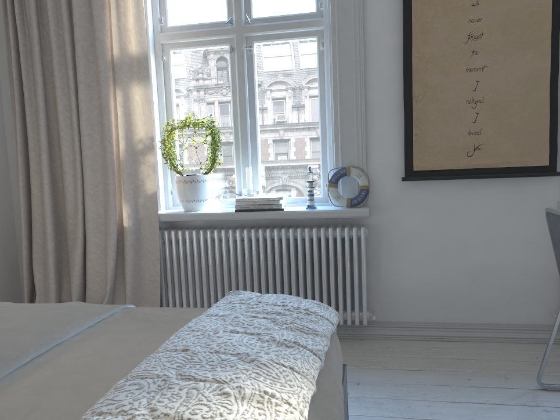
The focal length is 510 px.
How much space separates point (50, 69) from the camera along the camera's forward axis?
2954 millimetres

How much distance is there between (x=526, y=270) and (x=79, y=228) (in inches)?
97.1

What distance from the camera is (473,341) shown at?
2.79 metres

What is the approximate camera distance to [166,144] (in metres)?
3.02

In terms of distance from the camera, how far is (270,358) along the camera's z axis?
3.63 feet

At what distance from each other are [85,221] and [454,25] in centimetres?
225

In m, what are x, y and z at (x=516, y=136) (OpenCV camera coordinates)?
(1.22, -0.38, 2.67)

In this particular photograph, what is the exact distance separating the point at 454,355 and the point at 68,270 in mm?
2214

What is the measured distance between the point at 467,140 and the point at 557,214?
0.90 meters

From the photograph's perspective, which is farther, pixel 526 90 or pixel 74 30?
pixel 74 30

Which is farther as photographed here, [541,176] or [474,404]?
[541,176]

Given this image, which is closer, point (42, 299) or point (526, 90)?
point (526, 90)

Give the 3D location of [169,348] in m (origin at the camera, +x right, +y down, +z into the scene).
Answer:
(-0.25, 0.32, 1.16)

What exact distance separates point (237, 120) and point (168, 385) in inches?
90.1

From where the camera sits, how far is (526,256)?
2.75 m

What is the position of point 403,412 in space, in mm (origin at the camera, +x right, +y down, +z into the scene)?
(495, 813, 2048)

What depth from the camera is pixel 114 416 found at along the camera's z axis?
0.85 m

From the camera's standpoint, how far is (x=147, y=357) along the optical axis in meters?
1.15

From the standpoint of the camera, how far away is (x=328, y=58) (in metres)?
2.91

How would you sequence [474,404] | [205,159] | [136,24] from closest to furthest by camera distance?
[474,404], [136,24], [205,159]

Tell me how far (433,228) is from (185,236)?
4.55 ft

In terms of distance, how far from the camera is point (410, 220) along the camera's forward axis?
285cm

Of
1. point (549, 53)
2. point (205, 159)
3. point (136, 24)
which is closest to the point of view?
point (549, 53)
